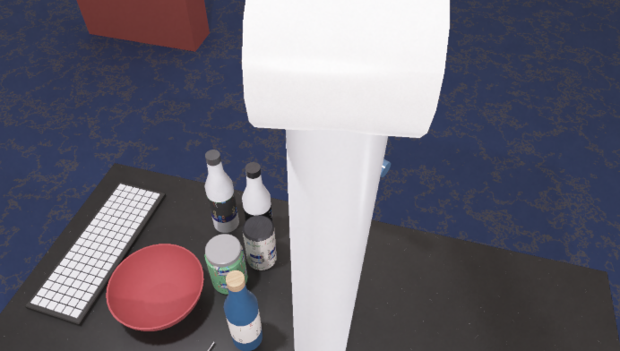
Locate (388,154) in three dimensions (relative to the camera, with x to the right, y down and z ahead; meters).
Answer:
(0.412, -0.110, 2.428)

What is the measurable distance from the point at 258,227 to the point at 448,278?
43.0cm

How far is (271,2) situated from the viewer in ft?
0.68

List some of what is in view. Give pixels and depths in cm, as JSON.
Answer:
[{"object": "can", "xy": [260, 242], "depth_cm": 92.6}, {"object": "keyboard", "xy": [96, 254], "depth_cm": 101.4}, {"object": "jar", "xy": [224, 260], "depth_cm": 88.6}, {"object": "bowl", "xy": [155, 287], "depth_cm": 97.6}]

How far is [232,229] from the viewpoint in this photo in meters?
1.08

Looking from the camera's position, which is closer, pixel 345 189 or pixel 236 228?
pixel 345 189

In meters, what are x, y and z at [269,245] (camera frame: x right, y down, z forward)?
(-0.085, 0.146, 0.951)

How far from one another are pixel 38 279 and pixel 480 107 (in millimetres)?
2407

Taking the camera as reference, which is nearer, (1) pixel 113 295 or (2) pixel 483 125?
(1) pixel 113 295

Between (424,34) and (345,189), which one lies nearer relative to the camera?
(424,34)

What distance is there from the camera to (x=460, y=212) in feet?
7.14

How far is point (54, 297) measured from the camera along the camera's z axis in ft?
3.09

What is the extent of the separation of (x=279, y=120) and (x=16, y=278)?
2121 millimetres

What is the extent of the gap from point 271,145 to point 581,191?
1567 mm

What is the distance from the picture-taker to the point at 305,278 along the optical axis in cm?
38.5

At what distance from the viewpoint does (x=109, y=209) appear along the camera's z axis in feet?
3.61

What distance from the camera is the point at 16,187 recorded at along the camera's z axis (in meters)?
2.24

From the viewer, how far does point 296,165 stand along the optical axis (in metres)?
0.28
